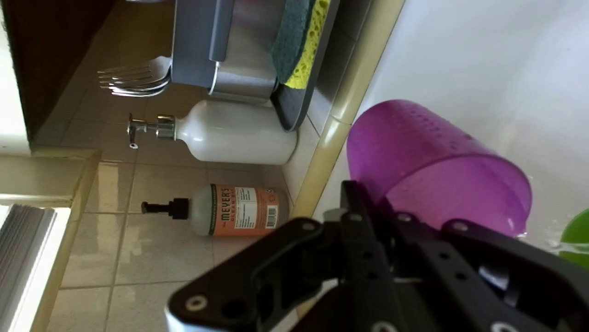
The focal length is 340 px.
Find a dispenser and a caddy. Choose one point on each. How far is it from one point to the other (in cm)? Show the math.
Dispenser: at (244, 133), depth ≈ 42.5 cm
Caddy: at (195, 46), depth ≈ 32.9 cm
Offset across the image ≈ 8.2 cm
Depth offset = 42.5 - 32.9 = 9.6 cm
Distance = sqrt(offset across the image^2 + depth offset^2) = sqrt(8.2^2 + 9.6^2) = 12.6 cm
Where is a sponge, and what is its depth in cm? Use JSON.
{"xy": [301, 46], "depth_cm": 27.3}
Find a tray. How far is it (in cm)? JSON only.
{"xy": [294, 109], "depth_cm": 32.9}
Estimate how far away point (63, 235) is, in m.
0.411
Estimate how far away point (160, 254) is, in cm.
42.6
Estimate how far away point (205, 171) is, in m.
0.564
